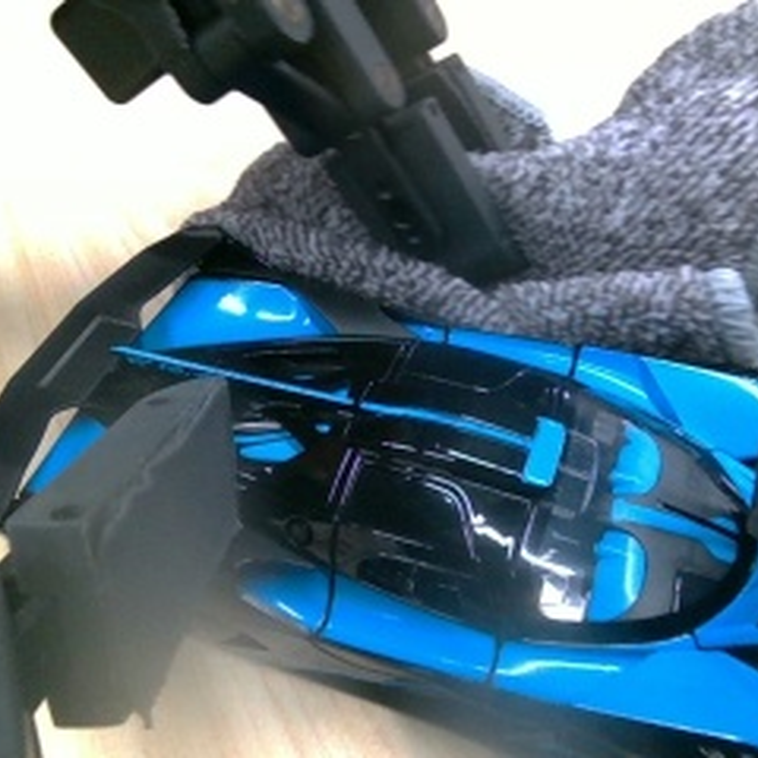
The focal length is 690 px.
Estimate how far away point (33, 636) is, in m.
0.061
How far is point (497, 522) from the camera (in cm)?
9.5
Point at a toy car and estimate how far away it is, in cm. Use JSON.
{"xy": [494, 547], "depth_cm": 9.3}
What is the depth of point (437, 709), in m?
0.101
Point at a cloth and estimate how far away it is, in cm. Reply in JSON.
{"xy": [693, 216], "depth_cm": 11.8}
